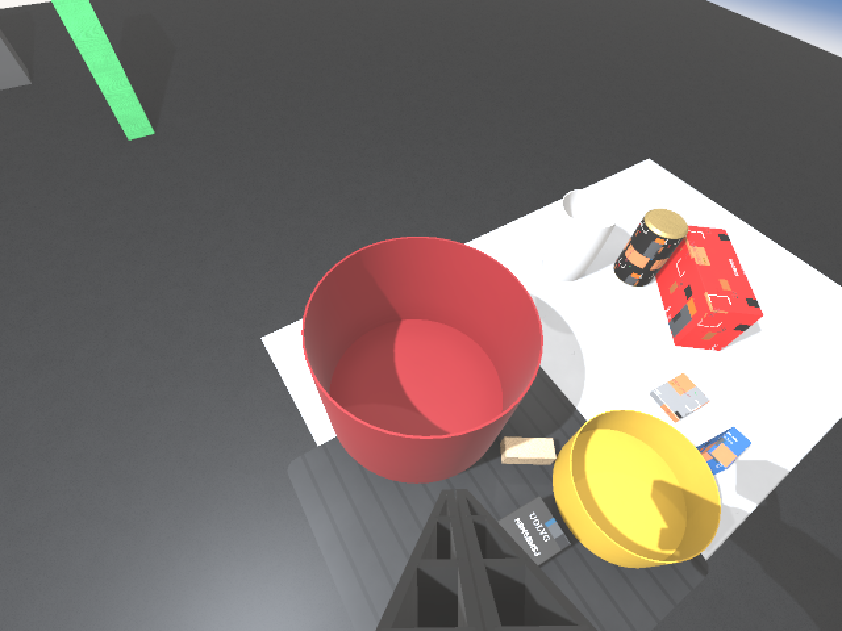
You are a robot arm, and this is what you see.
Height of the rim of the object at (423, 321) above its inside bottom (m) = 0.170
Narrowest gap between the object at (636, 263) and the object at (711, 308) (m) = 0.008
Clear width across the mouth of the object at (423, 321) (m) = 0.249
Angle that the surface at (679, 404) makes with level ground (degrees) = 0
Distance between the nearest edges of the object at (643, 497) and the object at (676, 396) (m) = 0.060
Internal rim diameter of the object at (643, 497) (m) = 0.161
